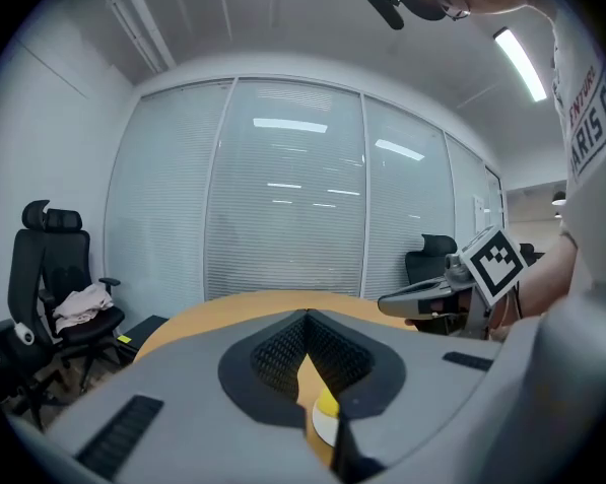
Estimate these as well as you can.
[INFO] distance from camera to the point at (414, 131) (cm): 108.0
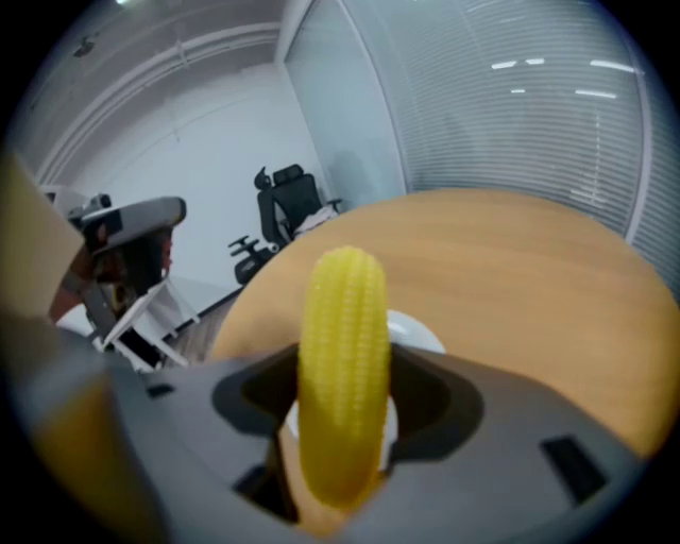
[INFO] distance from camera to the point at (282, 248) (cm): 151.9
